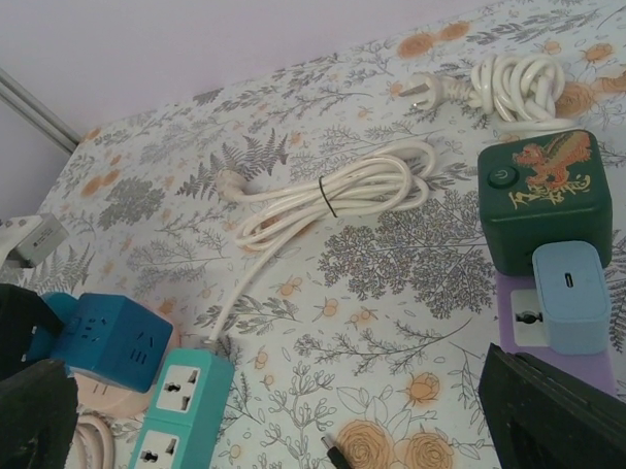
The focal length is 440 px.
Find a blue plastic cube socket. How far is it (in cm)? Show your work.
Position in the image: (569, 273)
Opposite edges: (563, 242), (585, 354)
Apparent span = √((585 - 563)² + (354 - 242)²) = 114 px
Physical span ≈ 5.7 cm
Distance from the camera = focal length × physical span / apparent span = 440 × 5.7 / 114 = 22.0 cm
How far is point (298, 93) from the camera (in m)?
0.538
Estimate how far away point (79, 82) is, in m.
0.711
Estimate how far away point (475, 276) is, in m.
0.304
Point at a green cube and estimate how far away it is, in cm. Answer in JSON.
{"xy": [545, 193], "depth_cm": 21.5}
